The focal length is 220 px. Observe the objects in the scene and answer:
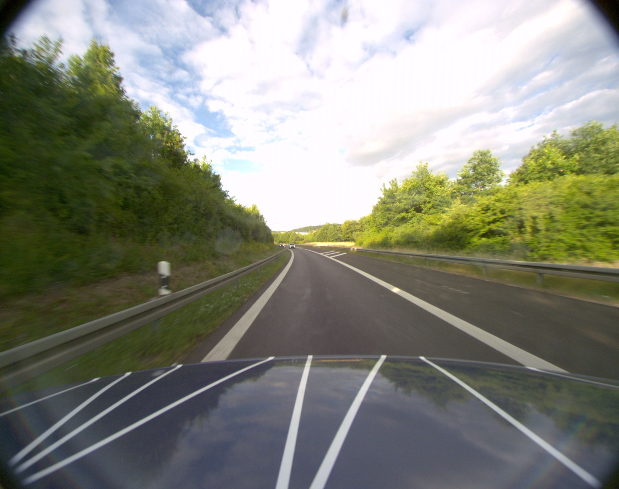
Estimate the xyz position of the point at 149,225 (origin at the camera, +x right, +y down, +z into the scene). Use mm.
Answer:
(-7187, -970, 9675)

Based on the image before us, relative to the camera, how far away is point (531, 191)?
11.3m

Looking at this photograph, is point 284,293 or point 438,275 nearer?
point 284,293

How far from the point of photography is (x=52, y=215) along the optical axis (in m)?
5.79

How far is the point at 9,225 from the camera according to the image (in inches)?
194

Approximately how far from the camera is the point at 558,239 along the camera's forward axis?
9123 millimetres

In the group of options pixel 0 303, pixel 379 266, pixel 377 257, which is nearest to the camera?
pixel 0 303

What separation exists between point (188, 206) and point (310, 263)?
959 cm

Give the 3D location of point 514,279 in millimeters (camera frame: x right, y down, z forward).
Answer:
(7118, 1131, 7598)

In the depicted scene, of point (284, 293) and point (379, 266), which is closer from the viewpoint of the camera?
point (284, 293)

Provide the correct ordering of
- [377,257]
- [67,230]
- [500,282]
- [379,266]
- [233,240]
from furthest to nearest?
[233,240] → [377,257] → [379,266] → [500,282] → [67,230]

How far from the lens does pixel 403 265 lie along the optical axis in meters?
13.9

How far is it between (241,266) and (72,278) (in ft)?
31.7

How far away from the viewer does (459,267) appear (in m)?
10.9

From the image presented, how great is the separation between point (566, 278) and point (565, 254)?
5289 millimetres

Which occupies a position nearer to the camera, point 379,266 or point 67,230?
point 67,230

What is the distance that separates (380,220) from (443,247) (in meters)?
17.7

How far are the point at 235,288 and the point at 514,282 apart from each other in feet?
30.7

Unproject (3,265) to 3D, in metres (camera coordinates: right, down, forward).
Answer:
(-6.00, 0.37, 4.25)

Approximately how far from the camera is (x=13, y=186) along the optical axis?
15.7 feet

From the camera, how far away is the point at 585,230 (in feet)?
29.3

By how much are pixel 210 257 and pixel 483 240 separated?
55.2 ft

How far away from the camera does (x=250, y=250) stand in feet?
71.3
